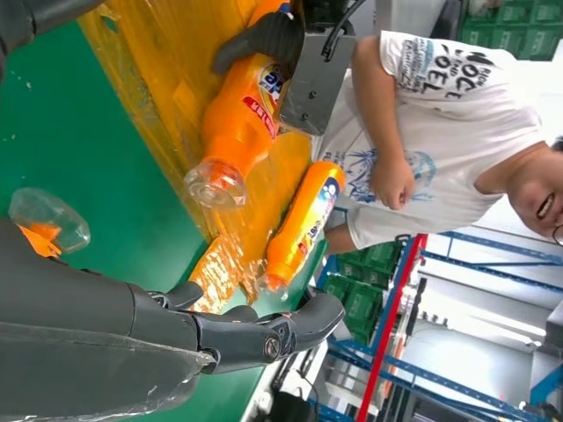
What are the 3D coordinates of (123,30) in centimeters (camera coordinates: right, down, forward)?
(-13.5, -15.4, 31.3)

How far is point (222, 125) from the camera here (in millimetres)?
377

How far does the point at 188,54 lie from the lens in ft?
1.250

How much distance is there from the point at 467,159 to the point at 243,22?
0.479 meters

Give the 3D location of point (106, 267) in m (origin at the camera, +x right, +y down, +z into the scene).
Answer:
(-0.170, 0.055, 0.353)

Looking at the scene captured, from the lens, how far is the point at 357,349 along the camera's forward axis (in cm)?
237.7

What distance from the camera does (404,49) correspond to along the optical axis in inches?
24.73

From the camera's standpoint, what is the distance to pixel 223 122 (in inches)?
14.85

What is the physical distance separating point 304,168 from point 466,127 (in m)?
0.287

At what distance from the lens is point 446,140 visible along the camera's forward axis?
70.0 cm

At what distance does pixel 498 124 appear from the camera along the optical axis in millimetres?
665

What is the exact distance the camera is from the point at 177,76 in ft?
1.231

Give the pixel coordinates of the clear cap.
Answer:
[50,220]
